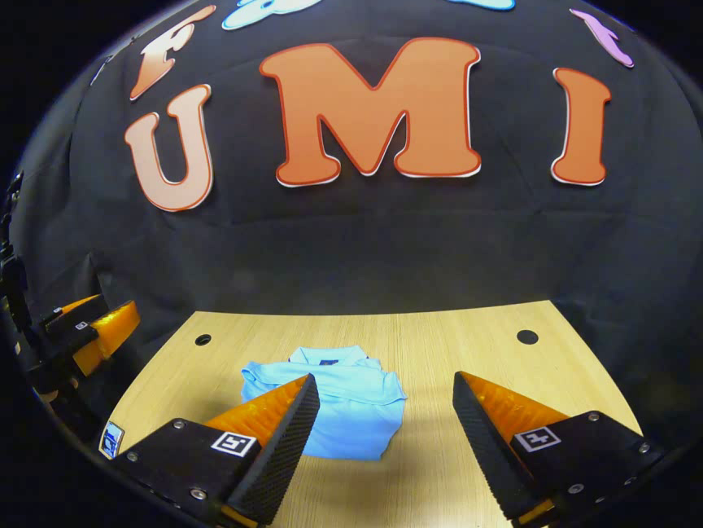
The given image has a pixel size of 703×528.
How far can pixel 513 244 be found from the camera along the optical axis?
1.552 ft

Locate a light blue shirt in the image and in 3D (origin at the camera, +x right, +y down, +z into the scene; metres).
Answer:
(345, 402), at (-0.017, 0.280, 0.404)

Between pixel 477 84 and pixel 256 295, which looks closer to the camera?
pixel 477 84

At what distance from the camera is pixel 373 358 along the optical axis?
527 millimetres

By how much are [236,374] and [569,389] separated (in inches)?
27.63

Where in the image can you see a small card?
(111, 437)

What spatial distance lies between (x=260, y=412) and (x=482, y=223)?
0.493m

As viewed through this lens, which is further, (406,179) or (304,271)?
(304,271)

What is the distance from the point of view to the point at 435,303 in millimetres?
625

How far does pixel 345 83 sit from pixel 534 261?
1.857 feet

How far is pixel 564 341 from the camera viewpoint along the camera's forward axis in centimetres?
42.7

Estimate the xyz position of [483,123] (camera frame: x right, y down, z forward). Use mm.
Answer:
(213, -270, 335)

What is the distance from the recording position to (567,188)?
36.9 cm

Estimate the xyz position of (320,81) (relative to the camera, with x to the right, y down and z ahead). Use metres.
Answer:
(-0.061, -0.334, 0.324)

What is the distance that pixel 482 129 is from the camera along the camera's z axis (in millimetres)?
342

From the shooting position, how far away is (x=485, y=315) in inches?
23.54

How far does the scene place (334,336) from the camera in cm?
61.7

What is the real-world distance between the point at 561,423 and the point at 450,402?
15.37 inches

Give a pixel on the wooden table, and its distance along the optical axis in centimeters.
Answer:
(426, 334), 57.6 centimeters
